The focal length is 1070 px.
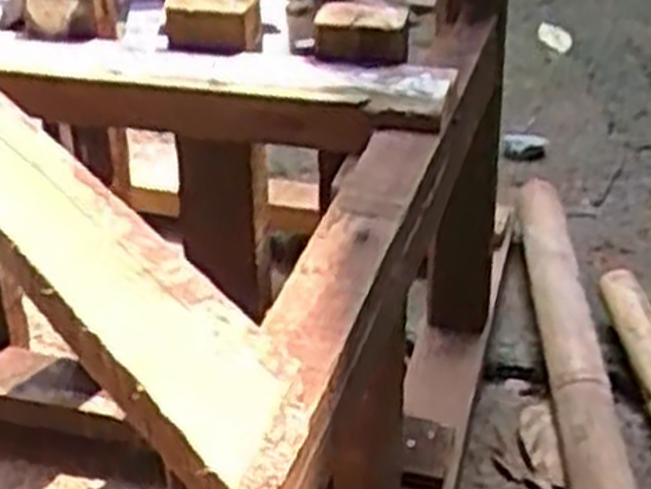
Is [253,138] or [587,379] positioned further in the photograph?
[587,379]

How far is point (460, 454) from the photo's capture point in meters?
0.84

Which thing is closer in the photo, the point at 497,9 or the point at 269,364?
the point at 269,364

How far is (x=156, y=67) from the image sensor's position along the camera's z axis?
69.9cm

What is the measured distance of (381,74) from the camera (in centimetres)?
68.1

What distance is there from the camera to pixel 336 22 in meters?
0.72

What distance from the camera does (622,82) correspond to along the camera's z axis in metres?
1.56

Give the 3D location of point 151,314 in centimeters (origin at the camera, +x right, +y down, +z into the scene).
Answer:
(-7.2, 2.9, 44.0)

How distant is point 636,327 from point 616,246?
8.66 inches

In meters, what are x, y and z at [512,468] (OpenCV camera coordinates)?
(0.150, 0.181, 0.880)

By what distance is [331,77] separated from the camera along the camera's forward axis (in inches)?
27.01

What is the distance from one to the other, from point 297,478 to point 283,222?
750 millimetres

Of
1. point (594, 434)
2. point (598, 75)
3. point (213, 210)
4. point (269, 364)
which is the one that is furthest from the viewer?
point (598, 75)

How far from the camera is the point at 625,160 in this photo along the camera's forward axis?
1.39 meters

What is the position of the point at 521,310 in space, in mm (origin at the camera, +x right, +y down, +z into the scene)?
(192, 65, 1077)

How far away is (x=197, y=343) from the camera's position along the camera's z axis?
0.42m

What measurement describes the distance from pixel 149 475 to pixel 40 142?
376 mm

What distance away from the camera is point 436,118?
654 mm

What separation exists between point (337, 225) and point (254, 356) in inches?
6.52

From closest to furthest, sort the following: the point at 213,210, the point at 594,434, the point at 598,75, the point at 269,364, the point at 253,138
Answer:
the point at 269,364
the point at 253,138
the point at 213,210
the point at 594,434
the point at 598,75

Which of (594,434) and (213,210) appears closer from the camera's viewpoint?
(213,210)

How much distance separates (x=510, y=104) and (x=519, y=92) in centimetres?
2.5

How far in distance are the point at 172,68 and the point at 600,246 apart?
0.66 metres
